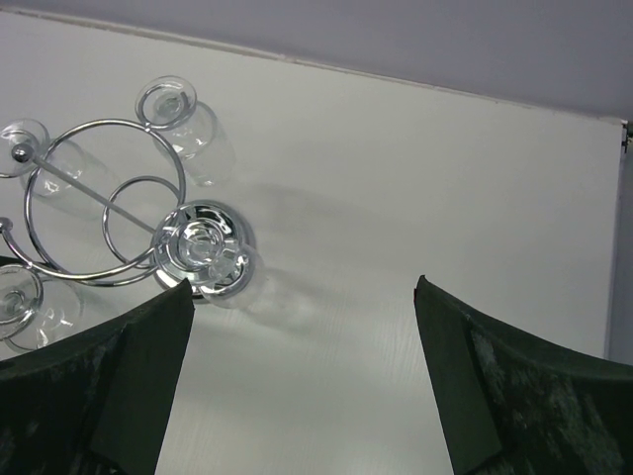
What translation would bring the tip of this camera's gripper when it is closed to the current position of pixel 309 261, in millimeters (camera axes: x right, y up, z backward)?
(-8, -11, -389)

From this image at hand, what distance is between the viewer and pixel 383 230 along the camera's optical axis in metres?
0.544

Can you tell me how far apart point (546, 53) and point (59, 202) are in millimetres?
610

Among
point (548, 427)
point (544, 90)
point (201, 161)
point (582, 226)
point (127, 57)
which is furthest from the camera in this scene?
point (127, 57)

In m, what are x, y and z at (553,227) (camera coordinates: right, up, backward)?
(0.321, 0.017, -0.528)

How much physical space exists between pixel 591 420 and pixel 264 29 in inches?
26.33

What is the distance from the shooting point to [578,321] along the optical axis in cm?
49.1

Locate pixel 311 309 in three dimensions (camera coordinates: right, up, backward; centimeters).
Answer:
(-1.1, -9.3, -52.0)

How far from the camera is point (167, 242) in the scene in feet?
0.997

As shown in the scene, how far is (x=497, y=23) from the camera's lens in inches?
18.91

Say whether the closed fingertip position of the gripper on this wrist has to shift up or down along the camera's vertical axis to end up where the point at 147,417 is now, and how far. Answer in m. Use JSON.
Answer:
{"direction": "down", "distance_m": 0.031}

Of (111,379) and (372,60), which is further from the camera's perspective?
(372,60)

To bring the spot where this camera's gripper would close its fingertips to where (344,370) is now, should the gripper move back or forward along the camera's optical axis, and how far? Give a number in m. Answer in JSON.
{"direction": "forward", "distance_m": 0.345}

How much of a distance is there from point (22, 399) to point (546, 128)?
667 millimetres

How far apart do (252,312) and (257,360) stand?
2.50 inches

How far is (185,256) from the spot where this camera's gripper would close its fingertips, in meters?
0.188

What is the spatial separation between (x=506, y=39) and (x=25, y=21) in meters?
0.822

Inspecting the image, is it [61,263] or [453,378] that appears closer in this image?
[453,378]

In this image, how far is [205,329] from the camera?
522 mm

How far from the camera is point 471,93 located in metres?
0.597

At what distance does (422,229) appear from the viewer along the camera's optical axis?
540 millimetres

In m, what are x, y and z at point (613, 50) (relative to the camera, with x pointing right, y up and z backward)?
(0.362, 0.232, -0.472)

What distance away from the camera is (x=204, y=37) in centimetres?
65.9

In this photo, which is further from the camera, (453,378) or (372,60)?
(372,60)

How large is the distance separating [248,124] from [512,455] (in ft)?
1.957

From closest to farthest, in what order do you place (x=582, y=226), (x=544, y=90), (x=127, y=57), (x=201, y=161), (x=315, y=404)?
(x=201, y=161) → (x=315, y=404) → (x=582, y=226) → (x=544, y=90) → (x=127, y=57)

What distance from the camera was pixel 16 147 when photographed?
346mm
